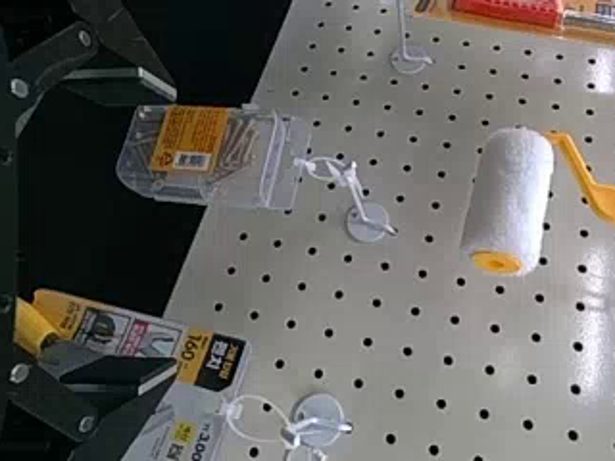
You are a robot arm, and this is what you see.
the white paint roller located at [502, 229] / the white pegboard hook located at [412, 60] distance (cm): 23.6
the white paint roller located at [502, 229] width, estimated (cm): 3.9
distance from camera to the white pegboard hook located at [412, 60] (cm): 38.8
